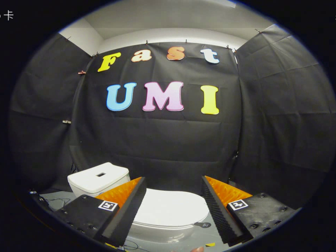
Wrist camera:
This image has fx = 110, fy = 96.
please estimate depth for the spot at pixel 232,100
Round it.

96 centimetres or so.

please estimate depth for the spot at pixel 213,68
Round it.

100 centimetres or so.

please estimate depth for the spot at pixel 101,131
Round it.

105 centimetres or so.

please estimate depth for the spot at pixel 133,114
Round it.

104 centimetres or so.

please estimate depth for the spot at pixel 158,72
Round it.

104 centimetres or so.

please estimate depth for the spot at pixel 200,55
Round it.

101 centimetres or so.

